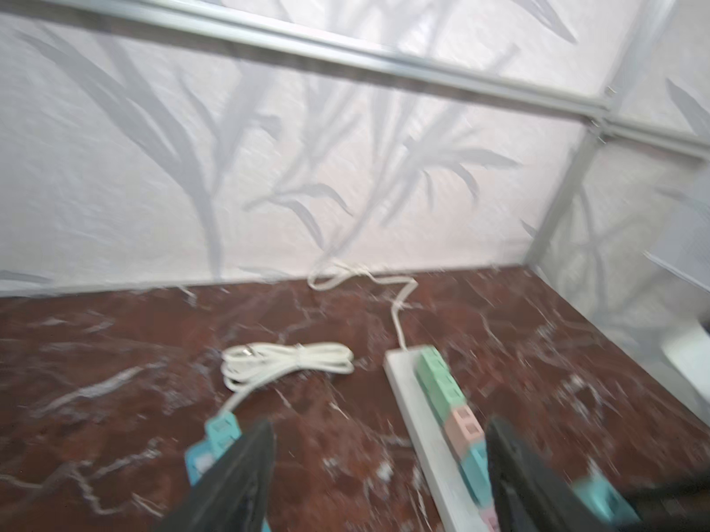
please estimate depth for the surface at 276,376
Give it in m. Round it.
0.45 metres
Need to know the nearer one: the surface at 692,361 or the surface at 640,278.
The surface at 692,361
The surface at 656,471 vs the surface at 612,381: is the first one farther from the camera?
No
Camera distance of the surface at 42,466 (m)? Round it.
0.34 metres
